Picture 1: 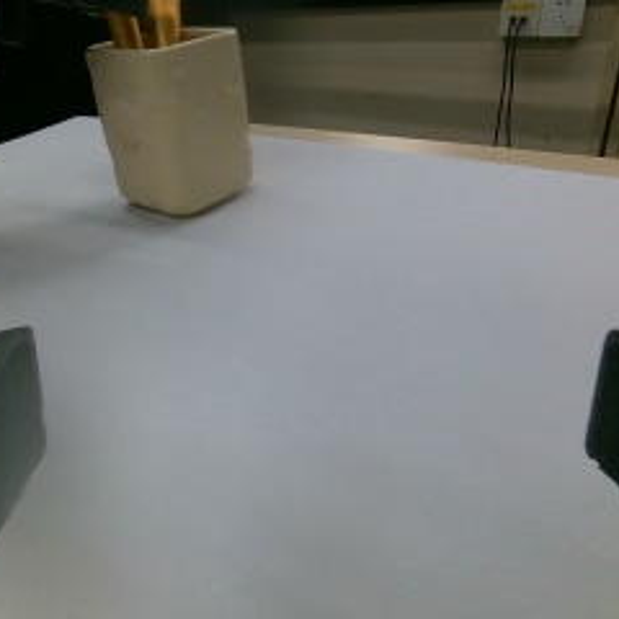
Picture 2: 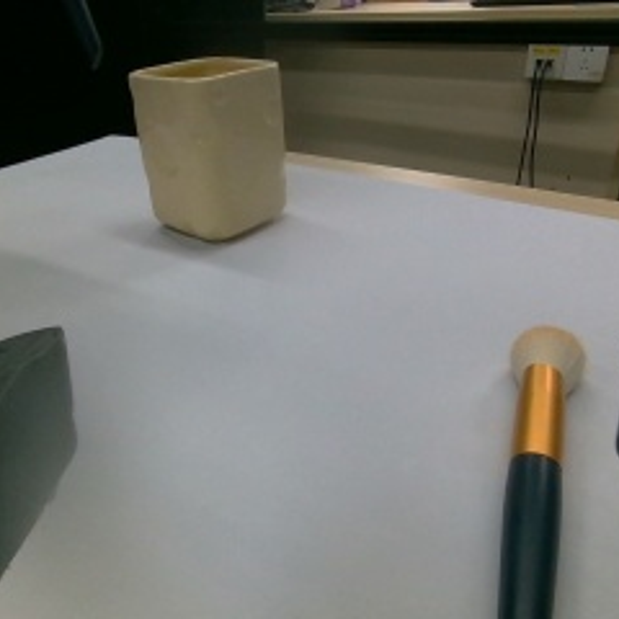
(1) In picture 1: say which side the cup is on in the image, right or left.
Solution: Left
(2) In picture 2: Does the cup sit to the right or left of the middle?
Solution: Left
